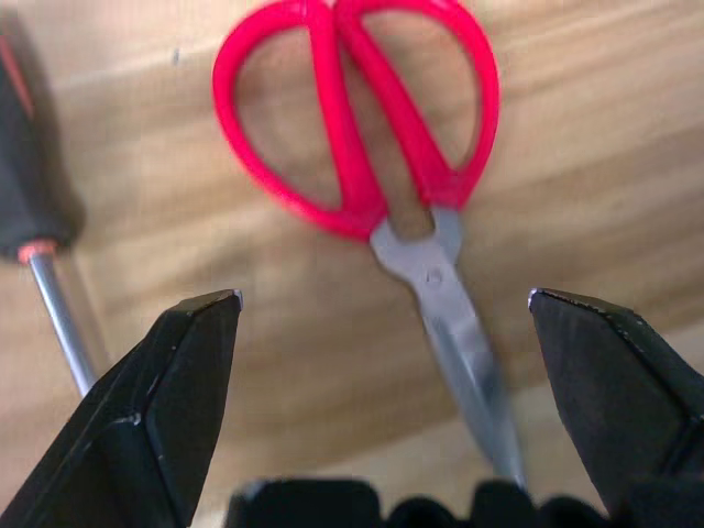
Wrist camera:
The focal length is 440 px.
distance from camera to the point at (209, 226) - 13.0 centimetres.
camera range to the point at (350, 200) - 12.7 centimetres.
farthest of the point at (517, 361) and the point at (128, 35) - The point at (128, 35).
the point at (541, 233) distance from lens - 13.0 centimetres.
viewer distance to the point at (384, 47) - 14.4 centimetres.
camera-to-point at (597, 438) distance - 7.8 centimetres.
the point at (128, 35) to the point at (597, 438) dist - 17.7 centimetres.
